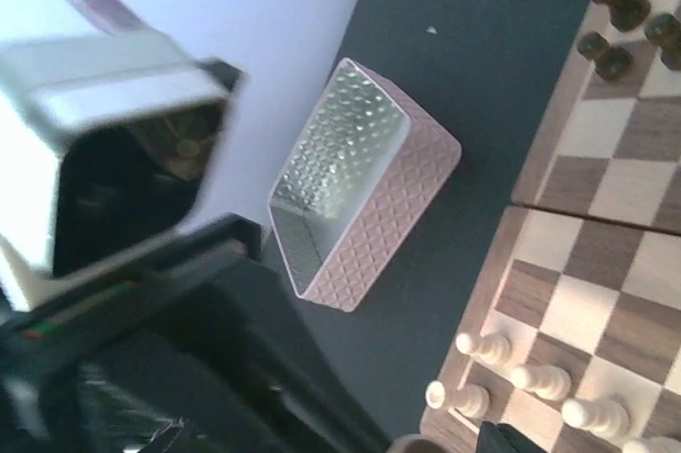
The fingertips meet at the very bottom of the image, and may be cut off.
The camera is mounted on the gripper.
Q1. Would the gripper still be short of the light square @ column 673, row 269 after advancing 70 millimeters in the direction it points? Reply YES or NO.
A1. YES

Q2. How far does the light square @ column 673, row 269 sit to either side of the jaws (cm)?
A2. Probably 13.4 centimeters right.

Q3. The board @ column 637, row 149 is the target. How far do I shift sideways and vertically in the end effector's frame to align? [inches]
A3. Shift 5.3 inches right and 1.0 inches up.

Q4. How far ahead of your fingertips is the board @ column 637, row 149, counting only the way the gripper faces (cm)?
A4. The board @ column 637, row 149 is 15.6 centimeters ahead.

